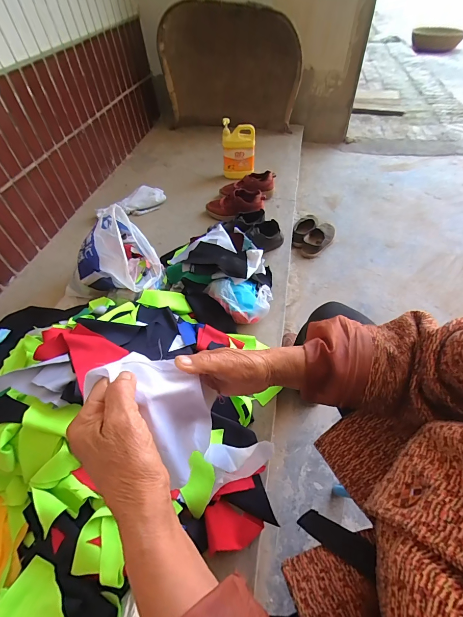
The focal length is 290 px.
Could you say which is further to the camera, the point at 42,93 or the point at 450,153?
the point at 450,153

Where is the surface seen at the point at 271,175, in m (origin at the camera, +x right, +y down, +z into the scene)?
(0.166, -0.552, 1.204)

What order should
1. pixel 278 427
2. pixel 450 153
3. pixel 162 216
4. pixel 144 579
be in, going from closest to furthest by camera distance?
pixel 144 579, pixel 278 427, pixel 162 216, pixel 450 153

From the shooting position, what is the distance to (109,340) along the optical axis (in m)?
0.63

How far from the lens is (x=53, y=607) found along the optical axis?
477 millimetres

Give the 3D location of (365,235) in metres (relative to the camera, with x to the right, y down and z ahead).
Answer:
(0.578, -0.313, 1.251)

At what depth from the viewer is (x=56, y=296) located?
933 millimetres

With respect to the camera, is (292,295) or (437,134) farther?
(437,134)

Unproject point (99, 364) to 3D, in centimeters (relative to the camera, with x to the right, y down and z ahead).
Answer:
(-26.0, 11.0, 57.2)

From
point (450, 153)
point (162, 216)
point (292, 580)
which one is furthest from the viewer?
point (450, 153)

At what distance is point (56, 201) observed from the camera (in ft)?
3.65

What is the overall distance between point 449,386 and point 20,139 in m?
1.26

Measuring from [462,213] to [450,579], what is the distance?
5.190ft

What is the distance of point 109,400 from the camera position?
0.22 meters

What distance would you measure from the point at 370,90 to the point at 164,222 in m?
2.10

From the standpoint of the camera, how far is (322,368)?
0.34m

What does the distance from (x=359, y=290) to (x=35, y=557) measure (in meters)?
1.12

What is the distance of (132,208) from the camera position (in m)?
1.20

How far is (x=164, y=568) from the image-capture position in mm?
182

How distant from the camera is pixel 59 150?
1.09 metres

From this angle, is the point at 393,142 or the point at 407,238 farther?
the point at 393,142

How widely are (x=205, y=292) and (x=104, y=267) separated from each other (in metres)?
0.29

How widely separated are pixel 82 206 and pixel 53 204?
161 mm
